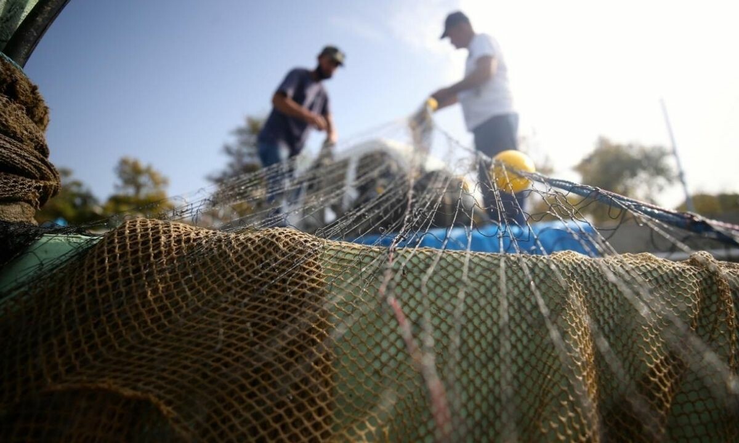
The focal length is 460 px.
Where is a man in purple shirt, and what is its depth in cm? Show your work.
Position in the image: (297, 115)
Edges: (267, 199), (331, 45)
Size in pixels = √((331 - 267)² + (199 - 45)²) = 167 px
Real size ≈ 144.9 cm
Depth = focal length · real size / size in pixels = 460 · 144.9 / 167 = 399.1 cm
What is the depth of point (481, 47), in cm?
329.7
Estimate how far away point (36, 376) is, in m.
1.25
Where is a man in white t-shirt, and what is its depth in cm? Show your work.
Position in the image: (484, 107)
Edges: (462, 13), (508, 221)
Size in pixels = √((508 - 462)² + (221 - 13)²) = 213 px
Real size ≈ 154.0 cm
Depth = focal length · real size / size in pixels = 460 · 154.0 / 213 = 332.6 cm
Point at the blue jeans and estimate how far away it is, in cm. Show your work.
Position in the image: (491, 146)
Edges: (492, 117), (505, 221)
Size in pixels = √((505 - 492)² + (221 - 117)²) = 105 px
Real size ≈ 73.6 cm
Depth = focal length · real size / size in pixels = 460 · 73.6 / 105 = 322.4 cm
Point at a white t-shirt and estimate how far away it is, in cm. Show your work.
Position in the image: (488, 90)
Edges: (483, 122), (487, 34)
Size in pixels = √((487 - 483)² + (122 - 34)²) = 88 px
Real size ≈ 64.0 cm
Depth = focal length · real size / size in pixels = 460 · 64.0 / 88 = 334.5 cm
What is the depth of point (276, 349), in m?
1.32
